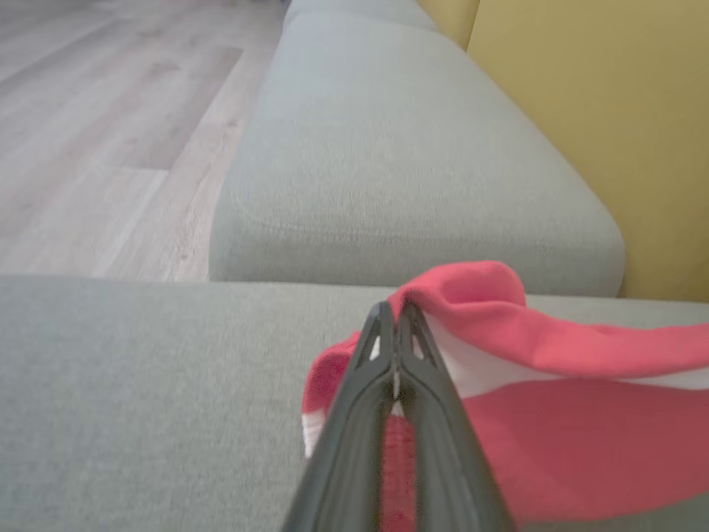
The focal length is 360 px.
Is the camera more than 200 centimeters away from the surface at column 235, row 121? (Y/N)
N

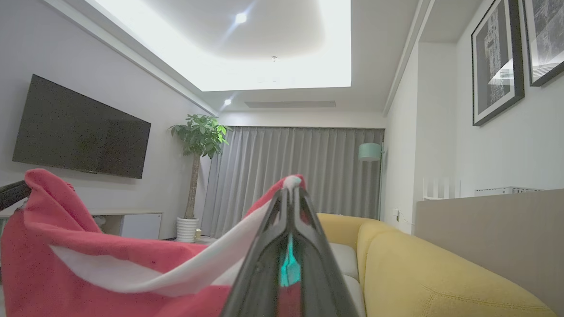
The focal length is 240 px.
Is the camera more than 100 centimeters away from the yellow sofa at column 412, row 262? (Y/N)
N

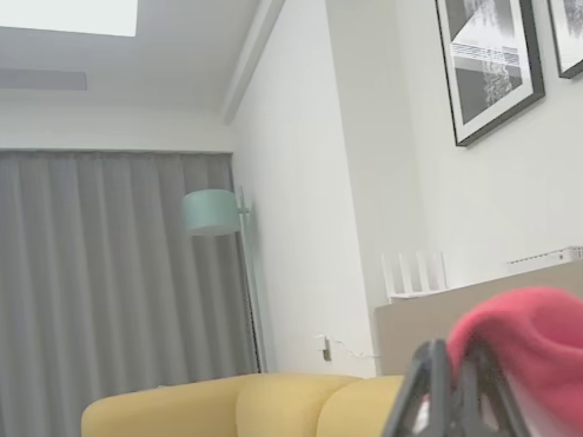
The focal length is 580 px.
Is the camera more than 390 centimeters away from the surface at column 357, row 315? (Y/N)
N

